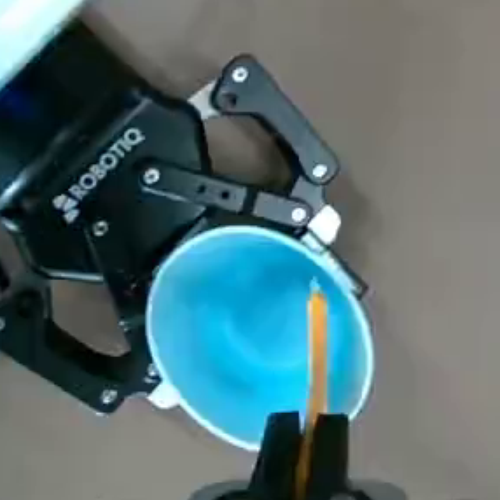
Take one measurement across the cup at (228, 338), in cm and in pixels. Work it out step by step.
True size ≈ 7.6 cm
Opposite edges: (147, 338), (371, 338)
Size in the image = 371 − 147 = 224 px
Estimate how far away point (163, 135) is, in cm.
24.1
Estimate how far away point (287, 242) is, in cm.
24.4
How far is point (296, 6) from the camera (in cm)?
31.8
